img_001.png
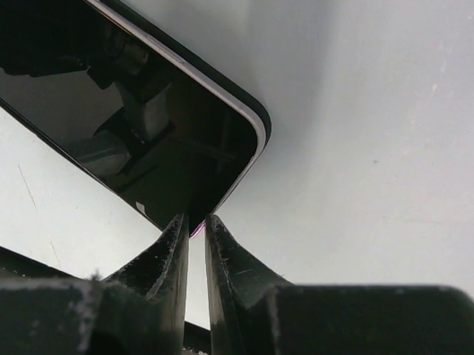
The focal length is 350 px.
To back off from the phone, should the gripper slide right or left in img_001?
right
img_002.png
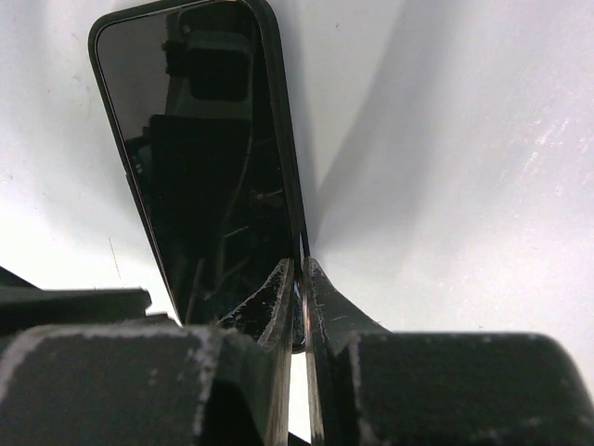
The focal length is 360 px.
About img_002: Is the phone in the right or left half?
left
